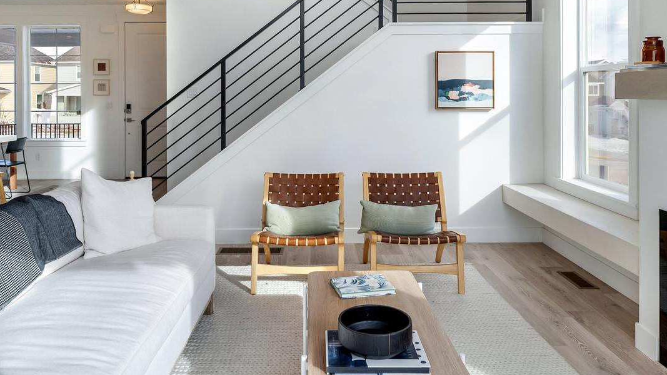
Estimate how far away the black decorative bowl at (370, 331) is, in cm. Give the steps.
Edges: (337, 331), (412, 331)
Actual span ≈ 26.9 cm
Span in the image = 412 - 337 = 75 px
Focal length ≈ 550 px
Depth = focal length × actual span / span in the image = 550 × 26.9 / 75 = 197.3 cm
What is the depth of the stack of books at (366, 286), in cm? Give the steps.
Edges: (333, 288), (391, 283)
Actual span ≈ 27.8 cm
Span in the image = √((391 - 333)² + (288 - 283)²) = 58 px
Depth = focal length × actual span / span in the image = 550 × 27.8 / 58 = 263.6 cm
